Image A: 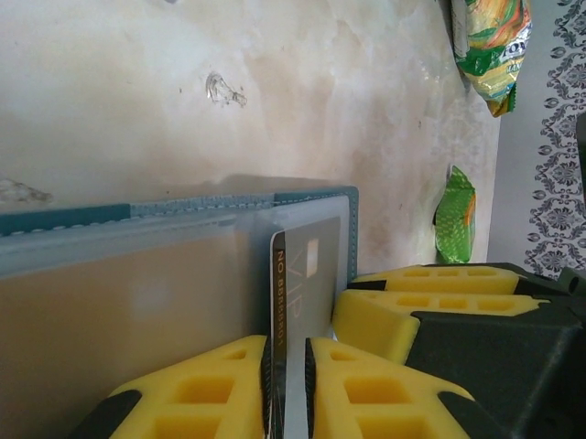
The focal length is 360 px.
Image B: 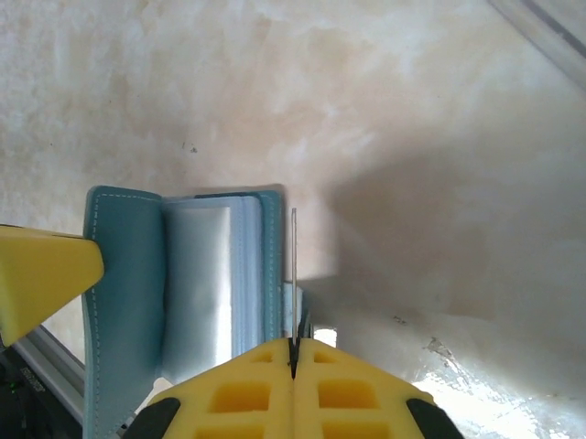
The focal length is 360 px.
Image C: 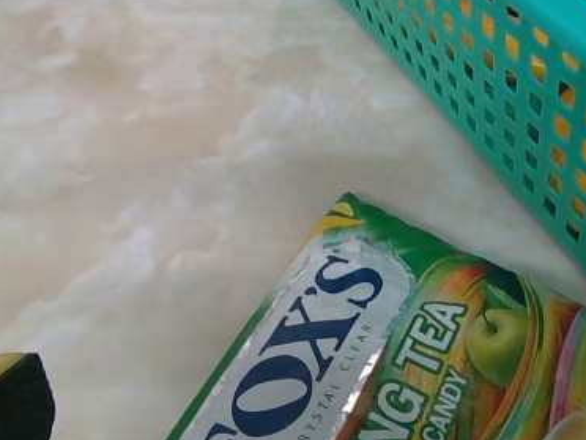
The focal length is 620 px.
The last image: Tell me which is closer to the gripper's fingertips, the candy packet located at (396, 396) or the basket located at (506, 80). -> The candy packet.
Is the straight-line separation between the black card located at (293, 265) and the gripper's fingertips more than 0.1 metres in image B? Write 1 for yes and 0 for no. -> 0
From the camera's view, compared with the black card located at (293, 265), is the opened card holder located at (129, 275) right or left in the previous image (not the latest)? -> Left.
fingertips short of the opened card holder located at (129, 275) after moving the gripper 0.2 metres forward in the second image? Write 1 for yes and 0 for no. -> 0
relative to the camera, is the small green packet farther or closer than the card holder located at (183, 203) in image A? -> Farther.
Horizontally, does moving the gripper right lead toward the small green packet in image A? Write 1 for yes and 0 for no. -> 1
